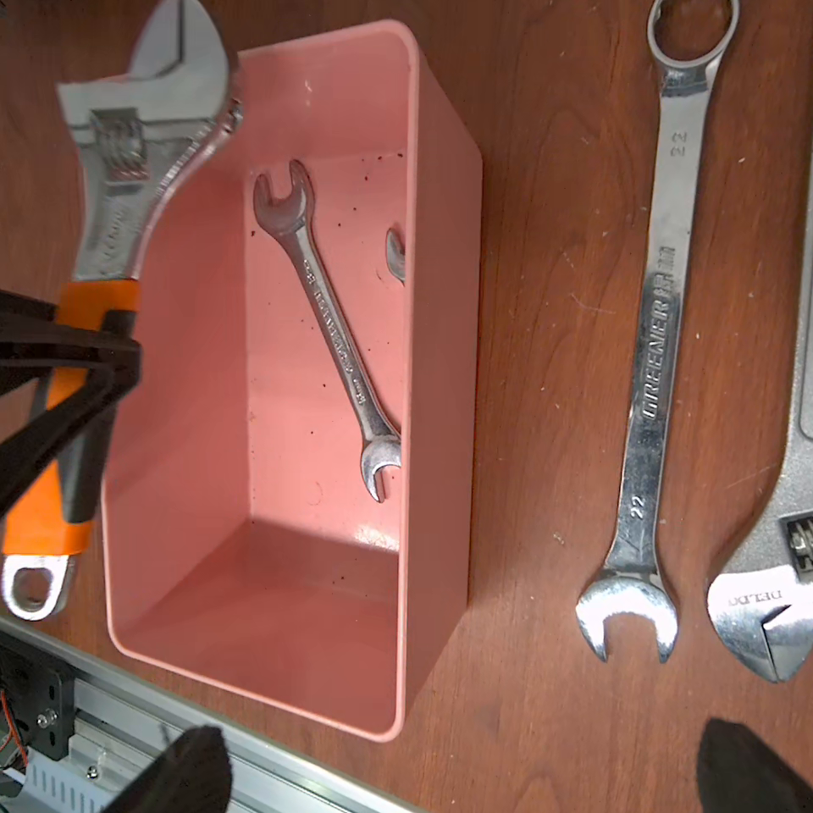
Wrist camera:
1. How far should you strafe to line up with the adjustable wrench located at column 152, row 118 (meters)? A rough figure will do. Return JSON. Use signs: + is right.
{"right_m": -0.11}
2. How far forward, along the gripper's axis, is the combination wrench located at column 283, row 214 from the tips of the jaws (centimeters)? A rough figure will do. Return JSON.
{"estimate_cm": 25}
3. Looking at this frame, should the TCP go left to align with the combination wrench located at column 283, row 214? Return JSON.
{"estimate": true}
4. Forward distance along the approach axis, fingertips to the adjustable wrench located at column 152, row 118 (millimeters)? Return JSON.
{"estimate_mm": 150}
